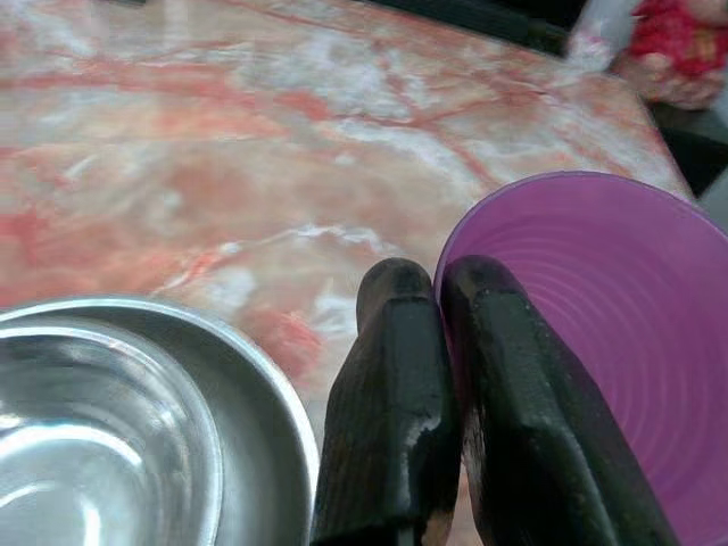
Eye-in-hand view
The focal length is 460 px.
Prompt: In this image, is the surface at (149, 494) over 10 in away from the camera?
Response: no

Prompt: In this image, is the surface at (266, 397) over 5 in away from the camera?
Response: yes

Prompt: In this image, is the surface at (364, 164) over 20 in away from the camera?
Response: no

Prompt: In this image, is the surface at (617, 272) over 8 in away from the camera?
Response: no

